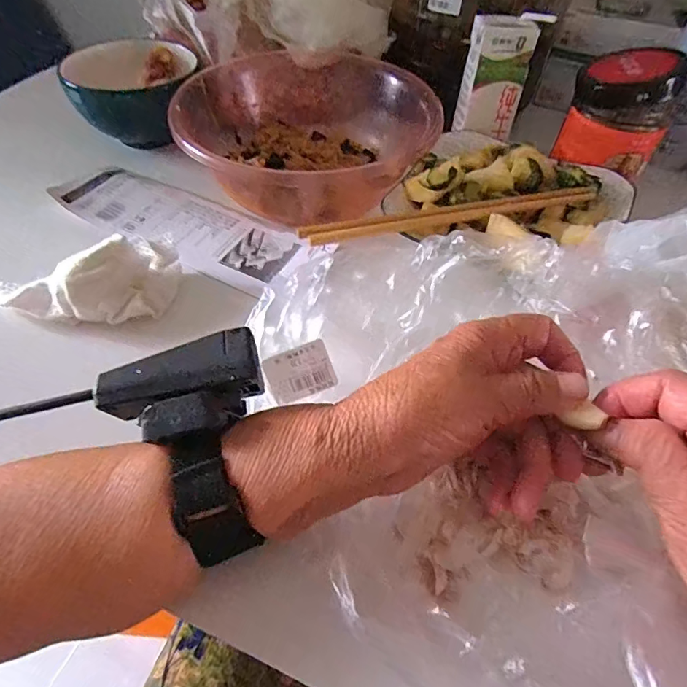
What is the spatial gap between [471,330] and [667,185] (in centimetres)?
40.4

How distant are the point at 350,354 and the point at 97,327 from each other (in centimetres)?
18.4

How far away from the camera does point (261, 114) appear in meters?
0.45

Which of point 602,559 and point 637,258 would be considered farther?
point 637,258

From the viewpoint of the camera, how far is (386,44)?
46.4 centimetres

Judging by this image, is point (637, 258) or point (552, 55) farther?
point (552, 55)

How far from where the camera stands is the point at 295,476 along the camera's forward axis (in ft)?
0.61

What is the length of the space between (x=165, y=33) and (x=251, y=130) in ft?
0.42

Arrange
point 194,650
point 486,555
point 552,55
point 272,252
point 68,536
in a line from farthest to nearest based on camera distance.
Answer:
point 552,55 → point 194,650 → point 272,252 → point 486,555 → point 68,536

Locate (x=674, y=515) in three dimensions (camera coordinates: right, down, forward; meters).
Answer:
(0.132, 0.068, 0.181)

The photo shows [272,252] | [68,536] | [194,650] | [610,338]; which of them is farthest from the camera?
[194,650]

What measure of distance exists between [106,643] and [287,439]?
2.958 feet

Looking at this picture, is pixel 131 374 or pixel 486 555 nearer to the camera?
pixel 131 374

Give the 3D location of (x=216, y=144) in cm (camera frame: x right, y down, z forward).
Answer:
(-11.9, -18.6, 42.5)

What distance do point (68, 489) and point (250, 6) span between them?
1.568ft

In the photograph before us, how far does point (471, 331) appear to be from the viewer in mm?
213

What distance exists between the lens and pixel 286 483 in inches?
7.28

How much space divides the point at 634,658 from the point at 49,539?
0.770ft

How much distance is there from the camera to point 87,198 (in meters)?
0.39

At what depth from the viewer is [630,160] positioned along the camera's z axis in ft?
1.32

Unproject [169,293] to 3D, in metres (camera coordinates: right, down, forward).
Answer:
(-0.126, -0.036, 0.329)

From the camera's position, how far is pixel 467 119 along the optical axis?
429mm

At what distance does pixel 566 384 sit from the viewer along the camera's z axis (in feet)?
0.69
